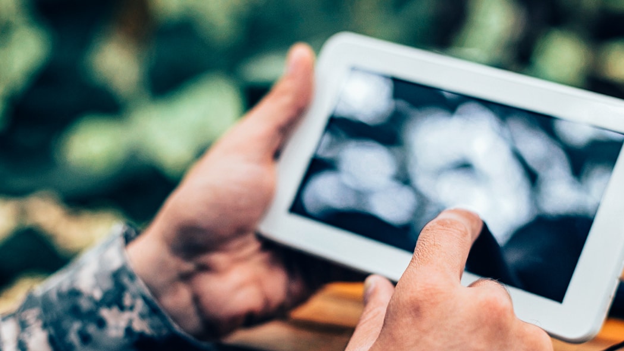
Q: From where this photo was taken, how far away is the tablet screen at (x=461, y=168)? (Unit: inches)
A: 13.0 in
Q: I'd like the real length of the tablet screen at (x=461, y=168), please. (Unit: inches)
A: 6.0 in
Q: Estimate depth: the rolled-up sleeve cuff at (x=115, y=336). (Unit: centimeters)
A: 32.3 cm
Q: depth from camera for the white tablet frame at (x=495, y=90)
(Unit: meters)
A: 0.334 m
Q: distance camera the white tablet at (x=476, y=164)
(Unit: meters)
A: 0.329 m
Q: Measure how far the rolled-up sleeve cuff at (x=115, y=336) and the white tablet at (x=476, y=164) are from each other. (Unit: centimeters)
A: 20.9 cm
